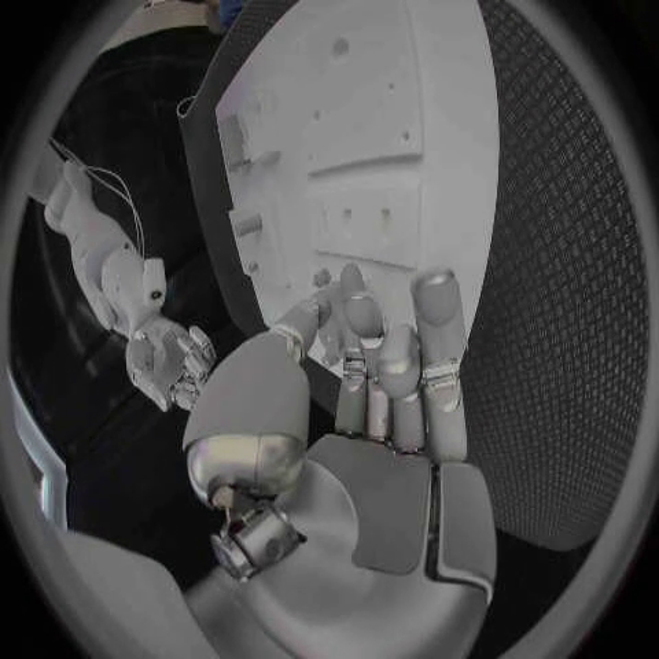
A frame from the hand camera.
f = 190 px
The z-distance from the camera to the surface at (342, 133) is 116mm.
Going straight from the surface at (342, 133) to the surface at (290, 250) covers 140mm.
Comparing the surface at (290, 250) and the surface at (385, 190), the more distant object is the surface at (290, 250).
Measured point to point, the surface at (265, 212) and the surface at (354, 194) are 140mm apart.
